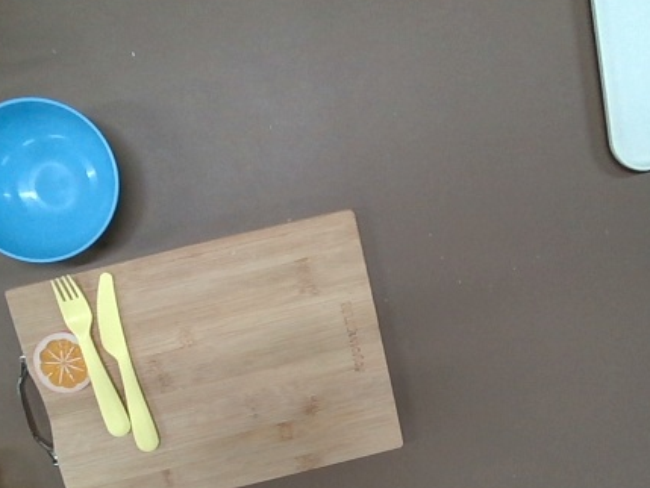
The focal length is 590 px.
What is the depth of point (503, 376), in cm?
58.9
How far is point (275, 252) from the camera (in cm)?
54.6
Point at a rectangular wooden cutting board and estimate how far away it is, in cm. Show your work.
Position in the image: (255, 337)
Opposite edges: (45, 405), (377, 328)
Size in the image = √((377 − 45)² + (405 − 328)²) = 341 px
True size ≈ 32.3 cm
Depth = focal length × true size / size in the image = 590 × 32.3 / 341 = 55.9 cm
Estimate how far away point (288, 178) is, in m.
0.551
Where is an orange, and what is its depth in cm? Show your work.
Position in the image: (59, 369)
Opposite edges: (48, 336), (66, 391)
Size in the image = √((66 − 48)² + (391 − 336)²) = 58 px
True size ≈ 5.4 cm
Depth = focal length × true size / size in the image = 590 × 5.4 / 58 = 54.9 cm
